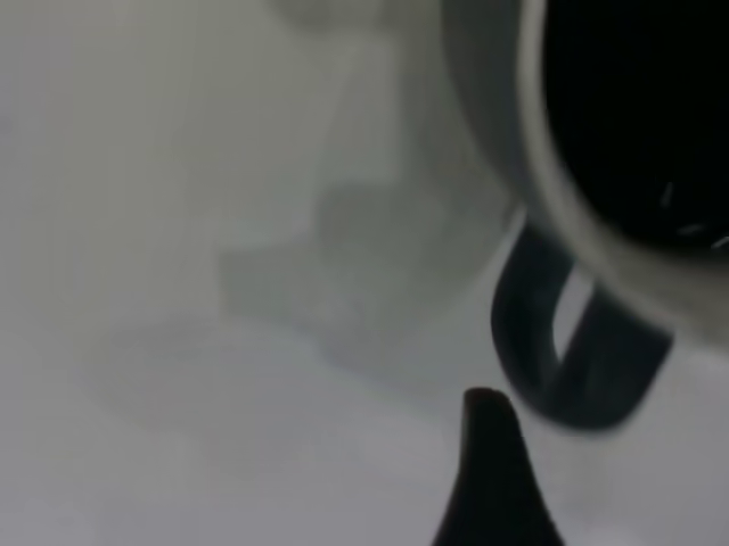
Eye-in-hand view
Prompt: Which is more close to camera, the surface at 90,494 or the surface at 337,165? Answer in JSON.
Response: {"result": "surface at 337,165"}

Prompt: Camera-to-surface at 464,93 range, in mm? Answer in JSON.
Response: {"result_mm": 186}

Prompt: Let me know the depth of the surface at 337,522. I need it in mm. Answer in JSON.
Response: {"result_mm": 252}

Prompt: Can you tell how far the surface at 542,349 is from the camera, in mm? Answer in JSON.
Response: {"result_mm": 216}

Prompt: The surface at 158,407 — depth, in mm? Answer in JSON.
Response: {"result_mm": 237}

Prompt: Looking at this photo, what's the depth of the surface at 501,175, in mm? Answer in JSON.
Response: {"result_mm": 194}

